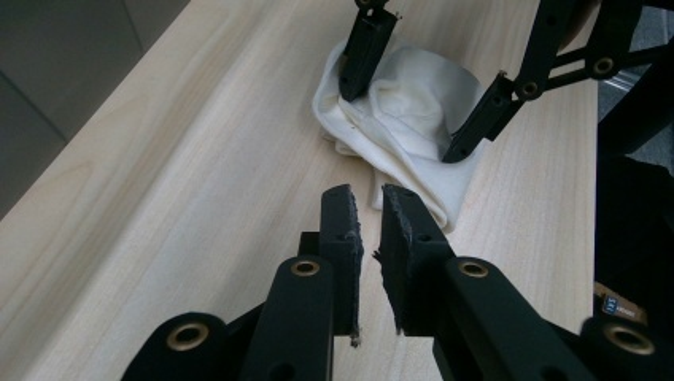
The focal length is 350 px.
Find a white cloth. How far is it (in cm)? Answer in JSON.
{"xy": [391, 129], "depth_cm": 16.0}
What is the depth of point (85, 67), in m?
0.144
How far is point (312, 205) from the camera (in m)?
0.160
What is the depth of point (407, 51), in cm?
17.7
